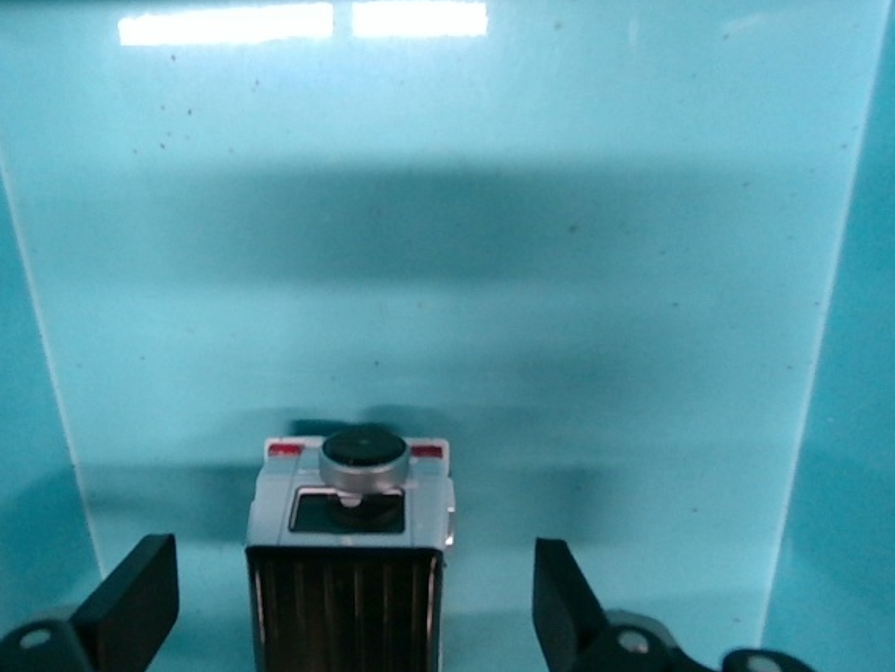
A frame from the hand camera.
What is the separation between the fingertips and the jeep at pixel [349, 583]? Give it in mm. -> 28mm
